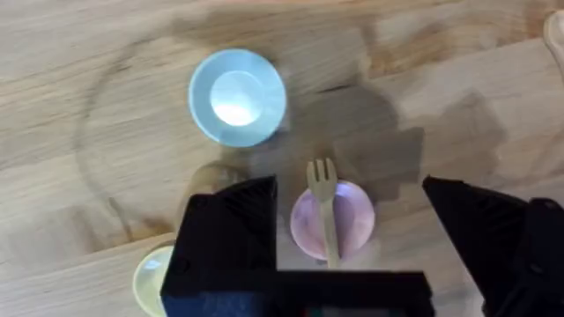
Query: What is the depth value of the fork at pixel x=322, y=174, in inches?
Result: ~11.2 inches
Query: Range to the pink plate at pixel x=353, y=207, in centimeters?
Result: ~29.8 centimeters
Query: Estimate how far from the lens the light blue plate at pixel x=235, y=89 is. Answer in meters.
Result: ~0.267 meters
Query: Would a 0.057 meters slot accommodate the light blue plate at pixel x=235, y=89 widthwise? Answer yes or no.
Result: no
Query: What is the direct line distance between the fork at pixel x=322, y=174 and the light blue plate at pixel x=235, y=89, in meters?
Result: ~0.104 meters
